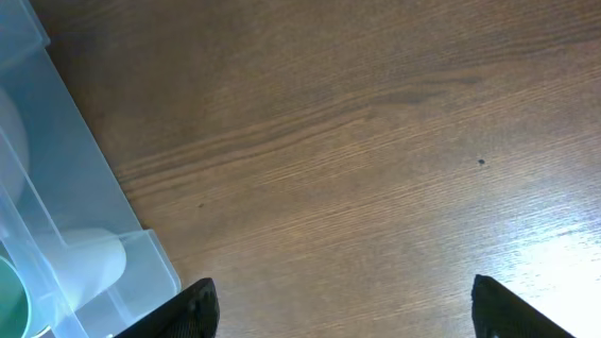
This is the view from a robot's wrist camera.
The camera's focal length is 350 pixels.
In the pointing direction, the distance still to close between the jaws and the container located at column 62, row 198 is 225 millimetres.
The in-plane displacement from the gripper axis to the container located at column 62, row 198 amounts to 276 millimetres left and 95 millimetres down.
